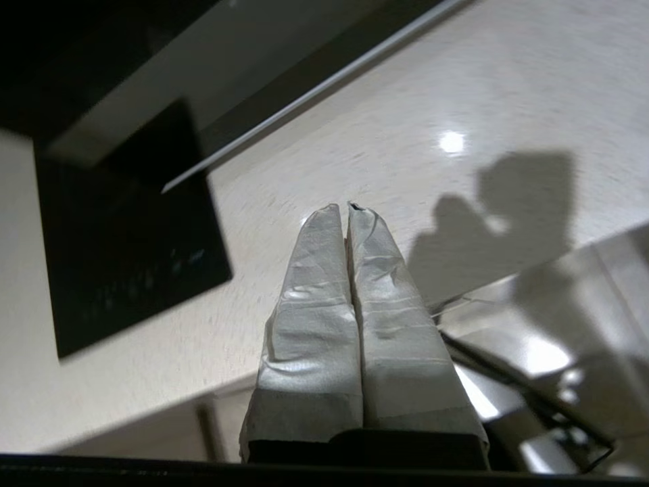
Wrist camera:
By what amount is the spot at pixel x=273, y=208 deeper than the spot at pixel x=579, y=101, in centimeters? Answer in JSON. -> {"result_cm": 11.6}
Between the spot at pixel x=232, y=116 and the spot at pixel x=218, y=174, which is at greater depth? Answer in JSON. -> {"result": "spot at pixel x=218, y=174"}
distance from camera to the spot at pixel x=18, y=90, in centimeters? Answer in JSON. -> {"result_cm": 28.9}
